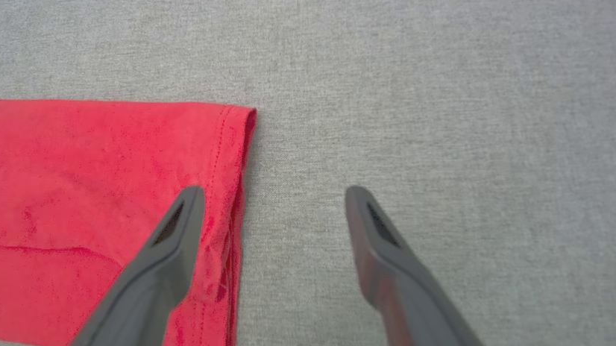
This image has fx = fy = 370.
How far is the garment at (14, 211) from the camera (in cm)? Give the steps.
Actual size: about 14.7 cm
Edge pixels: (3, 340), (25, 100)
Size in the image = sqrt((25 - 3)^2 + (340 - 100)^2) = 241 px
Distance from the camera = focal length * actual size / size in the image = 370 * 14.7 / 241 = 22.6 cm
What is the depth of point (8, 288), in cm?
20.6
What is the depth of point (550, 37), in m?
0.20
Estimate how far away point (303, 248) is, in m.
0.19
